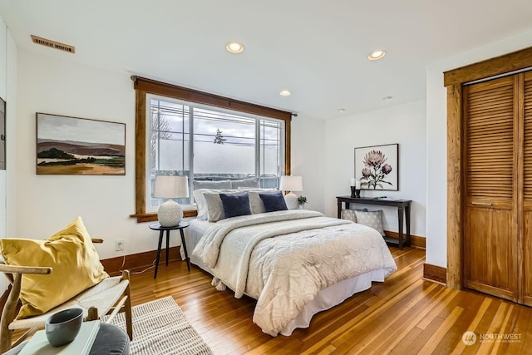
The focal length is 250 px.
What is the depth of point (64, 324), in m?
1.020
